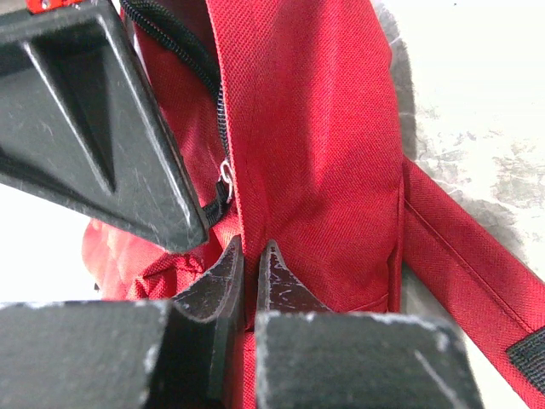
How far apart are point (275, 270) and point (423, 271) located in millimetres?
115

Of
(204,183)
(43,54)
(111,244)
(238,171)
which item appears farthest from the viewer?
(111,244)

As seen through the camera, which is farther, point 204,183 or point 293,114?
point 204,183

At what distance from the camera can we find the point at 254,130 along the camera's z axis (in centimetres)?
12.8

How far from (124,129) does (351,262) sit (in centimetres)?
11.9

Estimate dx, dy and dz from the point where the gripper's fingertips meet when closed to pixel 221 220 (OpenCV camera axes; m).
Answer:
(-0.019, -0.011, 0.018)

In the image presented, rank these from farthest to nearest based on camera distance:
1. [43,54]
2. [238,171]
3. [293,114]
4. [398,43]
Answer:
[398,43], [293,114], [238,171], [43,54]

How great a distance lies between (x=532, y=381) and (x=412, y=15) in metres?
0.20

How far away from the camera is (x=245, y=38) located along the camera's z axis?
0.375 ft

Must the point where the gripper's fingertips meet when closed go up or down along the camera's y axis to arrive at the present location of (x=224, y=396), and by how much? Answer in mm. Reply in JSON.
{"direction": "down", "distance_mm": 22}

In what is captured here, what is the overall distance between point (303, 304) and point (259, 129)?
2.99 inches

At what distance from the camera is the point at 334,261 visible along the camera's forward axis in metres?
0.16

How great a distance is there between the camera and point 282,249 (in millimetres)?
151

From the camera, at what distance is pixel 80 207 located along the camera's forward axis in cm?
10.6

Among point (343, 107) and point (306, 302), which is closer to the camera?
point (306, 302)

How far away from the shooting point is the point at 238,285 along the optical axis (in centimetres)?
9.3

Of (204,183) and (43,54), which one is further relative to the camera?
(204,183)

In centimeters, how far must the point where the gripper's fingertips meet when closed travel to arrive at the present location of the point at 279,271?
4.8

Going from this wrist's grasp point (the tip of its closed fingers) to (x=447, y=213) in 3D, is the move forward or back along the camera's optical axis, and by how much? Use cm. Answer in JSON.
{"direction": "forward", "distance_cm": 2.7}

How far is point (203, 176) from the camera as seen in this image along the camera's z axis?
0.19 m

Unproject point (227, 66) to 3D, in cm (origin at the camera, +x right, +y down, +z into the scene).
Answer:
(-1.5, -4.7, 11.2)

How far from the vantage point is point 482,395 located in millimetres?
164

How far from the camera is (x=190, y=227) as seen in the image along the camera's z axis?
115 millimetres

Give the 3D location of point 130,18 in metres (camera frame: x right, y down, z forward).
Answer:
(-0.070, -0.094, 0.164)

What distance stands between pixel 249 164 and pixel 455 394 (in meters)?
0.11

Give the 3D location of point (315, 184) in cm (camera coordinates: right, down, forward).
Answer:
(2.1, -1.0, 15.6)

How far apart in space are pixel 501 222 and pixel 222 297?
0.487 feet
